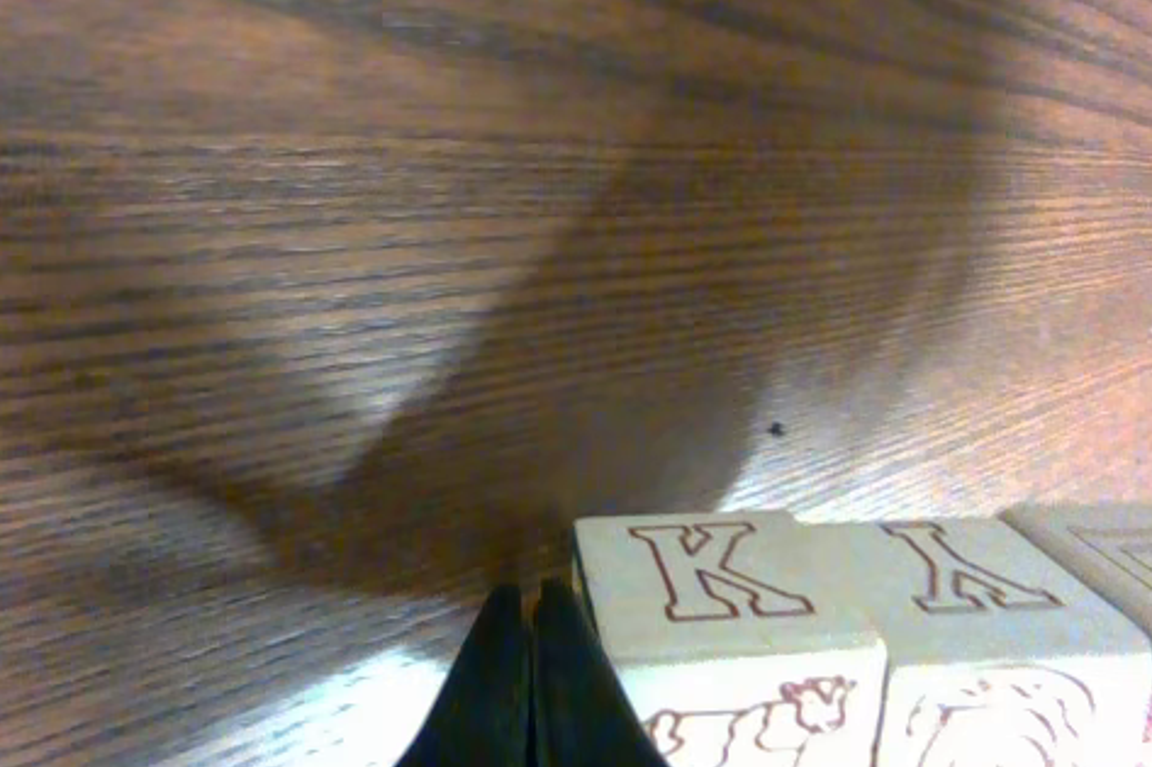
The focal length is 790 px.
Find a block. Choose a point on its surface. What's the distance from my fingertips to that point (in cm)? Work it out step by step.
Where the fingertips would meet: at (532, 625), depth ≈ 9.5 cm
Block: at (746, 661), depth ≈ 7.7 cm
Ahead = object depth − fingertip depth = 7.7 − 9.5 = -1.8 cm
Right of the fingertips ≈ 2.1 cm
Down from the fingertips ≈ -0.3 cm
Distance = √(ahead² + right² + down²) = √((-1.8)² + 2.1² + (-0.3)²) = 2.8 cm
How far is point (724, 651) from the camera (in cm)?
7.8
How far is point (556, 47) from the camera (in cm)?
9.5
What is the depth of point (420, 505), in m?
0.10
